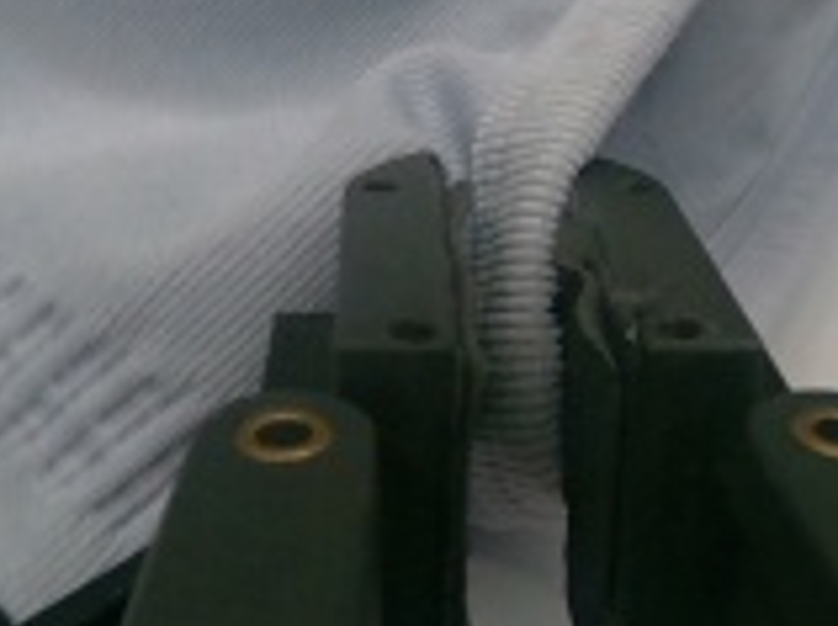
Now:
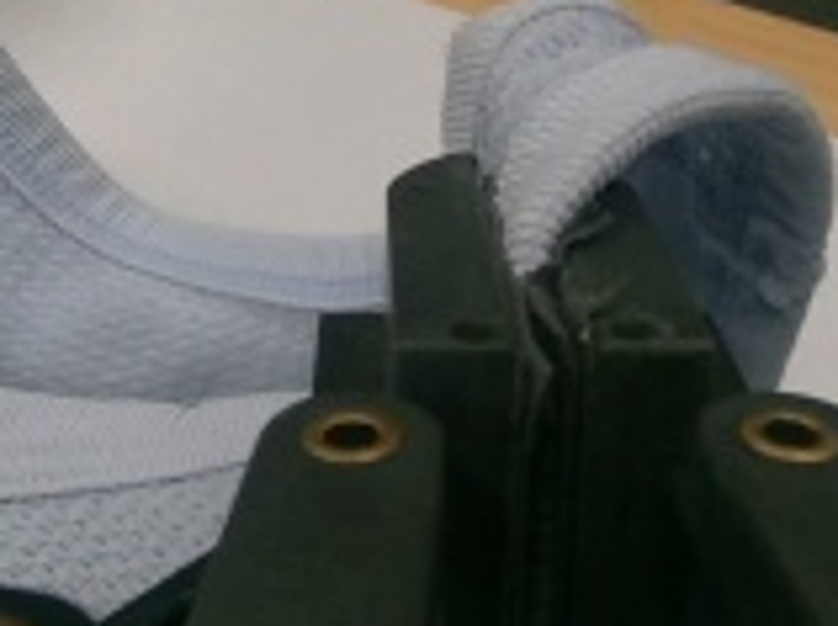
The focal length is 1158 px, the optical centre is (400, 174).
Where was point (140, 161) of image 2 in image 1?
out of view
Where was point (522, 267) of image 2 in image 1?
on the gripper
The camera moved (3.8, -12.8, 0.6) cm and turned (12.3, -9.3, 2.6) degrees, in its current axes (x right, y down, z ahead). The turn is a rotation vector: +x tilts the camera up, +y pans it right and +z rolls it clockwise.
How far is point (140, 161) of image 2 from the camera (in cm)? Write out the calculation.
Match in image 1: out of view, so can't triangulate
Depth by eye ≈ 38.4 cm
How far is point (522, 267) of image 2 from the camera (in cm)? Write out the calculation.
Match in image 1: it moves with the camera, so can't triangulate
Depth by eye ≈ 9.1 cm
